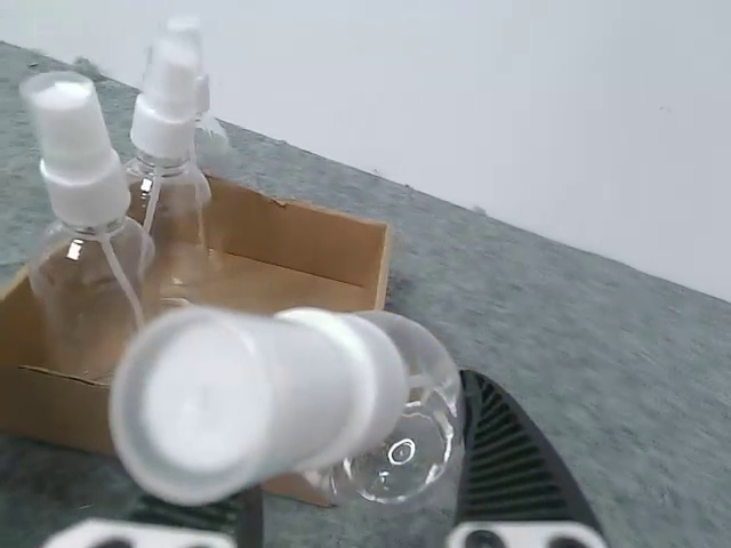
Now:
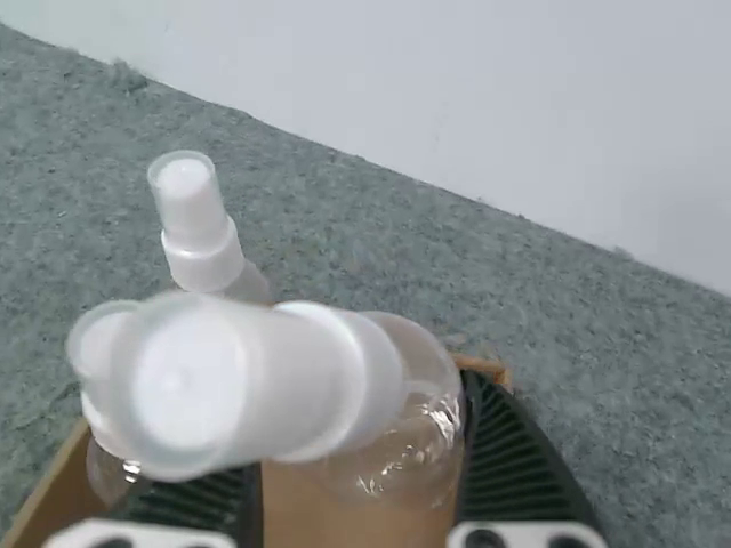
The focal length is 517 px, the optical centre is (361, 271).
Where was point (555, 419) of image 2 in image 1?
[432, 293]
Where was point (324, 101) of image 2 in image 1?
[255, 93]
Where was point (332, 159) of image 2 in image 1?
[261, 140]
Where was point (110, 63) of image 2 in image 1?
[71, 63]
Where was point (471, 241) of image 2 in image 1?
[370, 196]
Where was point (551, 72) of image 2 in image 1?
[421, 62]
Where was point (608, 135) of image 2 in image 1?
[463, 110]
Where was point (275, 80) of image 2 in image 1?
[216, 76]
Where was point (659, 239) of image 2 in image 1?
[507, 197]
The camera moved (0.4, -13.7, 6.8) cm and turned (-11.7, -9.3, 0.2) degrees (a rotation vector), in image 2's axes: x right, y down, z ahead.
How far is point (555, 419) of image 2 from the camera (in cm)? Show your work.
In image 1: (432, 293)
Lens distortion: small
Corrected for the turn = (432, 293) rotated by (11.7, 9.3, -0.2) degrees = (522, 185)
Disparity in y = 185 - 419 = -234 px
Pixels from centre = 185 - 271 = -86 px
Depth = (focal length · move down - pixels from centre · move ahead) / disparity = (517 · (-13.7) - (-86) · 6.8) / (-234) = (-7082.9 - (-584.8)) / (-234) = -6498.1 / (-234) = 27.8 cm
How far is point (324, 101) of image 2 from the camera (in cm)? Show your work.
In image 1: (255, 93)
Lens distortion: small
Corrected for the turn = (255, 93) rotated by (11.7, 9.3, -0.2) degrees = (334, -30)
Disparity in y = -30 - 101 = -131 px
Pixels from centre = -30 - 271 = -301 px
Depth = (focal length · move down - pixels from centre · move ahead) / disparity = (517 · (-13.7) - (-301) · 6.8) / (-131) = (-7082.9 - (-2046.8)) / (-131) = -5036.1 / (-131) = 38.4 cm
